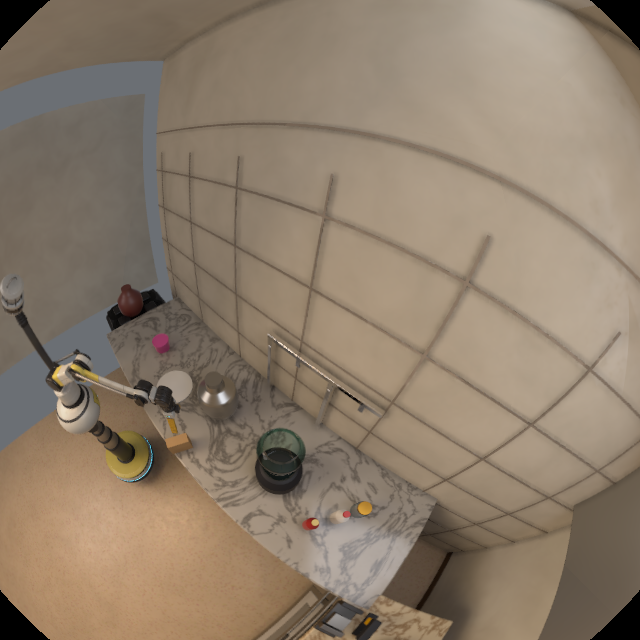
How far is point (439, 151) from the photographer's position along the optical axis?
49.6cm

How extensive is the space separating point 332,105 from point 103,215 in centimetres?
346.5

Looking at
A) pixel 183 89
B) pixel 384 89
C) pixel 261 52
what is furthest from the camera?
pixel 183 89

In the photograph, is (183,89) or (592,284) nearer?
(592,284)

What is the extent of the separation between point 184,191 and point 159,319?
1097 millimetres

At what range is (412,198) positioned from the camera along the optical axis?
60.7 cm

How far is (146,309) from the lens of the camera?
6.242 feet

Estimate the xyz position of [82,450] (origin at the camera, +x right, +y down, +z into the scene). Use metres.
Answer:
(-2.359, 1.296, 1.461)

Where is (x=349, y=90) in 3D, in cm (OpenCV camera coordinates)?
(8.8, -68.3, 52.8)

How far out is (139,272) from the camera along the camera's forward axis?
322.6cm

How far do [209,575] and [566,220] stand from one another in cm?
272.1

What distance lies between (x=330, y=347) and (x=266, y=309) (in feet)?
1.313

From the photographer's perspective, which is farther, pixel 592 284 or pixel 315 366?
pixel 315 366

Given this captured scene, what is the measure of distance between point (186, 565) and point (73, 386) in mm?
1586

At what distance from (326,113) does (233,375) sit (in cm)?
154.5

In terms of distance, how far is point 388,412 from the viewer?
3.439 feet

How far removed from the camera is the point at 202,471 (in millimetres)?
1077

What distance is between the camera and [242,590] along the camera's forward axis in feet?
3.423

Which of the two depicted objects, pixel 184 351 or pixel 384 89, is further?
pixel 184 351

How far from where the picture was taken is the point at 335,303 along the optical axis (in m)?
0.948

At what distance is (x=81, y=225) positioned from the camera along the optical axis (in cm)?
206.6

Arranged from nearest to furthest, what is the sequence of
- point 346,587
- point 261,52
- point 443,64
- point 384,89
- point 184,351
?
point 443,64 → point 384,89 → point 261,52 → point 346,587 → point 184,351

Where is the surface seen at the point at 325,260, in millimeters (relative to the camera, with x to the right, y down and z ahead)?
(20, -215, 895)
